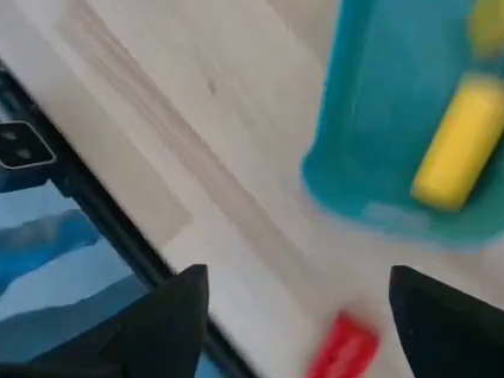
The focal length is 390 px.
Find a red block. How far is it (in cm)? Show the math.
Position in the image: (350, 346)
Edge pixels: (319, 352), (362, 375)
Apparent size = √((362 - 319)² + (375 - 352)²) = 49 px
True size ≈ 3.2 cm
Distance from the camera = focal length × true size / apparent size = 390 × 3.2 / 49 = 25.5 cm
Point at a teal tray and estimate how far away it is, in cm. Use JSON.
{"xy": [401, 57], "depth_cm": 21.9}
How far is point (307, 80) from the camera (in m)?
0.241
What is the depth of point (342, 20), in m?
0.201
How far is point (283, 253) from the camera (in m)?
0.273
